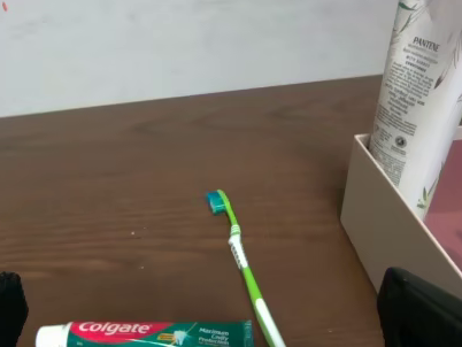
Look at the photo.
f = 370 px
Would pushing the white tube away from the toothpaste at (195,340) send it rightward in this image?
yes
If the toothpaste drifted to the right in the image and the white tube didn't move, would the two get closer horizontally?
yes
